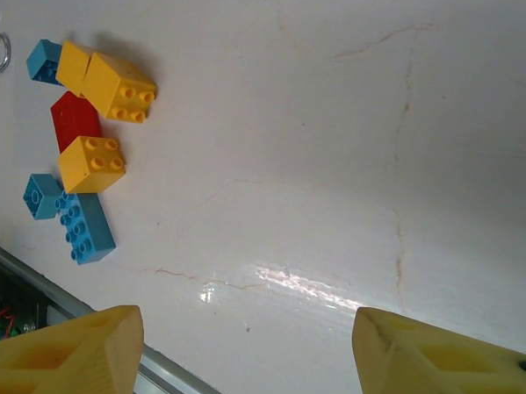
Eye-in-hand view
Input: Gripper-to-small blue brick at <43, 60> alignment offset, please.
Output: 6.6 inches to the left; 1.9 inches up
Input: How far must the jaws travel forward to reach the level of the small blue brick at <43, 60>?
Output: 9.2 inches
